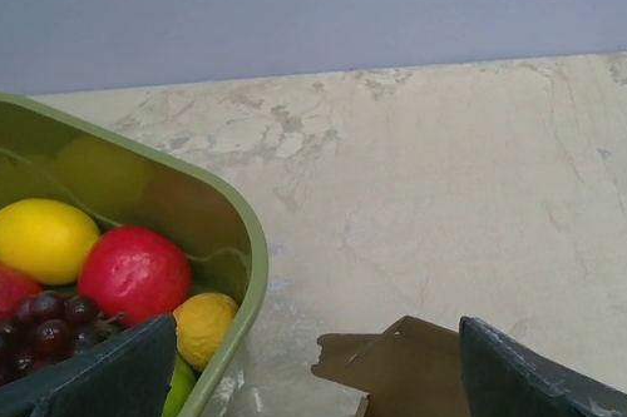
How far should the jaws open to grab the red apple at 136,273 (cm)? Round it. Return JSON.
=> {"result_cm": 7}
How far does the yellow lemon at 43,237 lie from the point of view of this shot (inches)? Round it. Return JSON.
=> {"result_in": 14}
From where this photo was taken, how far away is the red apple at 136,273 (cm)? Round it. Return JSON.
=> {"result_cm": 34}
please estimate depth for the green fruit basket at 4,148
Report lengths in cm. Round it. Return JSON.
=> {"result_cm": 36}
